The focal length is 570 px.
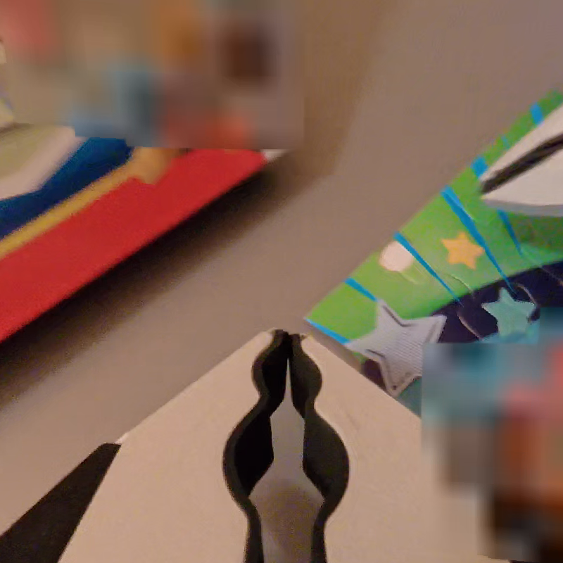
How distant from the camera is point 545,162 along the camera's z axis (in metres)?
0.179

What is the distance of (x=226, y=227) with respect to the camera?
8.56 inches

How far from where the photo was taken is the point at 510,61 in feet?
0.943

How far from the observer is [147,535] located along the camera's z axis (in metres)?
0.075

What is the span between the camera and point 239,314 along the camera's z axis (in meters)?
0.199

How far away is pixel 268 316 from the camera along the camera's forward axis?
20.0cm

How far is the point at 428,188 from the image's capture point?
0.789ft

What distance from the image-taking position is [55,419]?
6.72 inches

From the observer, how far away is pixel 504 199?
188 millimetres
